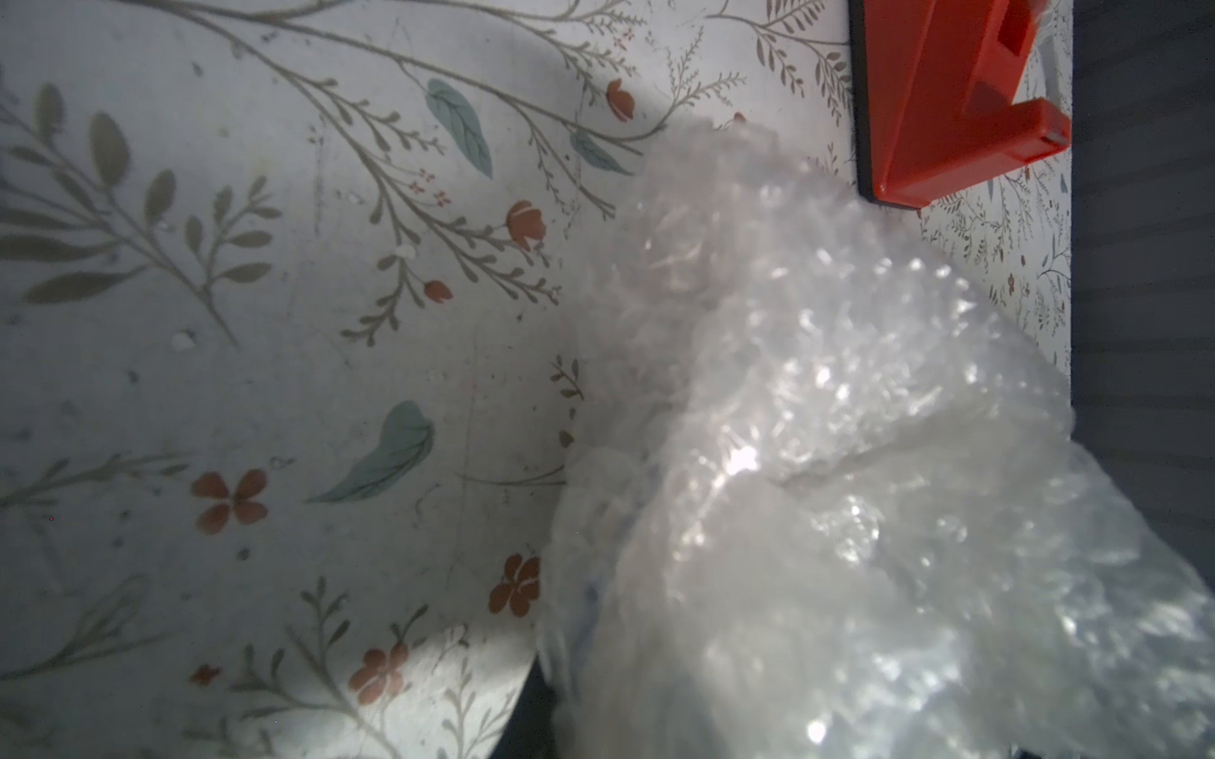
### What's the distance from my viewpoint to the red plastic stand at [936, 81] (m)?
around 0.187 meters

